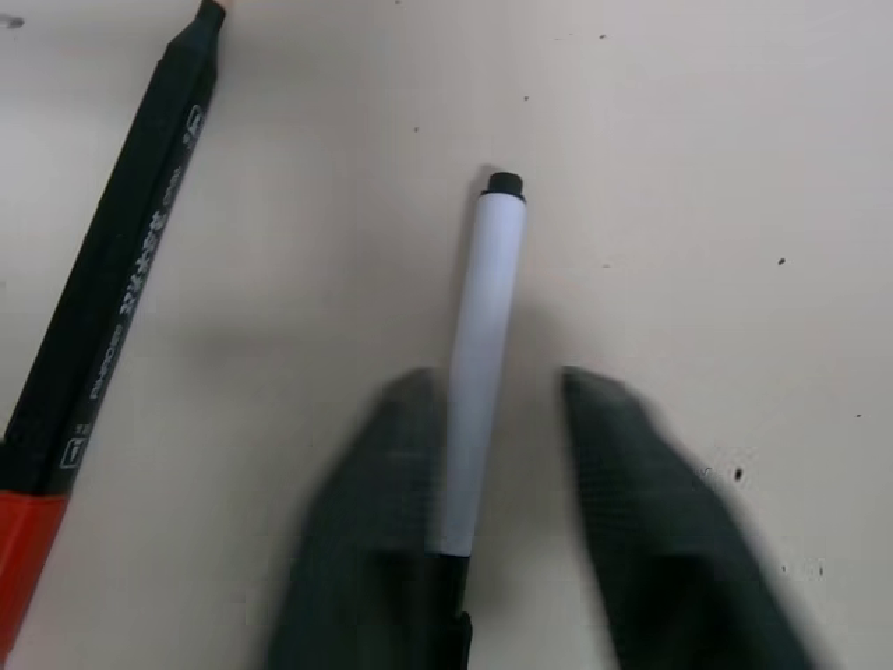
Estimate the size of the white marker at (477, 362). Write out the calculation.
True size: about 7.1 cm
Edges: (446, 553), (508, 173)
Apparent size = sqrt((508 - 446)^2 + (553 - 173)^2) = 385 px
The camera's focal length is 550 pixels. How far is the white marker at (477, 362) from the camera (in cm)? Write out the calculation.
Depth = focal length * true size / apparent size = 550 * 7.1 / 385 = 10.1 cm
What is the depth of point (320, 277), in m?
0.105
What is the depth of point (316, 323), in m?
0.103
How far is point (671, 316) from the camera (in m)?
0.108
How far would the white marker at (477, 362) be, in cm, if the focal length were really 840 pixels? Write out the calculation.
Depth = focal length * true size / apparent size = 840 * 7.1 / 385 = 15.5 cm
